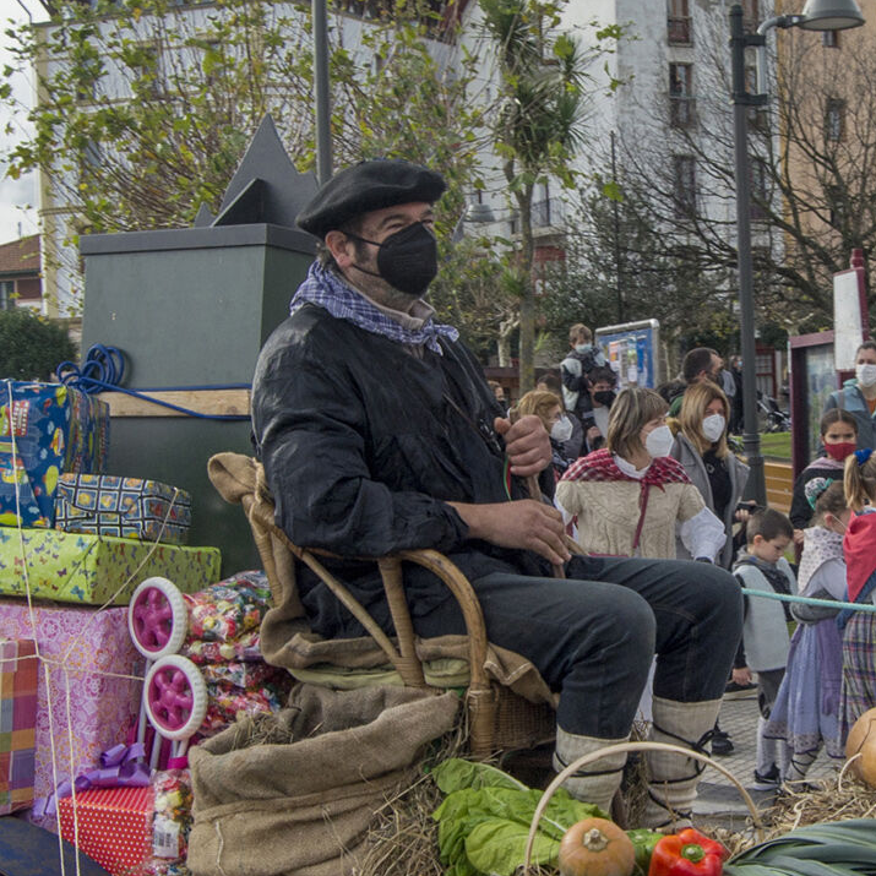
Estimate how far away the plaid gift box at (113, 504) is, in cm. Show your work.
Opposite edges: (53, 499), (191, 516)
True size: about 34.3 cm
Size in pixels = sqrt((191 - 53)^2 + (516 - 499)^2) = 139 px
Focal length: about 1680 px
Depth = focal length * true size / size in pixels = 1680 * 34.3 / 139 = 414.6 cm
